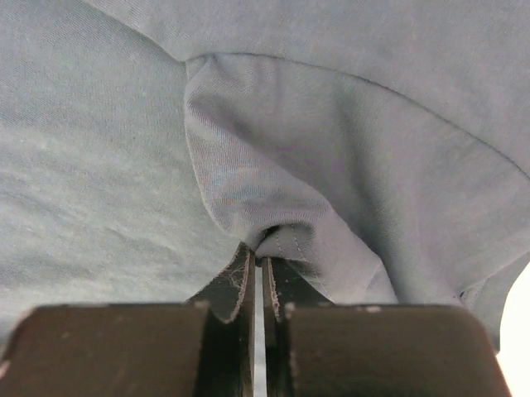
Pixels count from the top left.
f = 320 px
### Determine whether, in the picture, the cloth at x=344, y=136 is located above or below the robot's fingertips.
above

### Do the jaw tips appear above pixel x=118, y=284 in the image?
yes

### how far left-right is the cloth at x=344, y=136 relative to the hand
right: 3.9 centimeters

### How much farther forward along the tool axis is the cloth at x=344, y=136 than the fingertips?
~3.6 centimeters

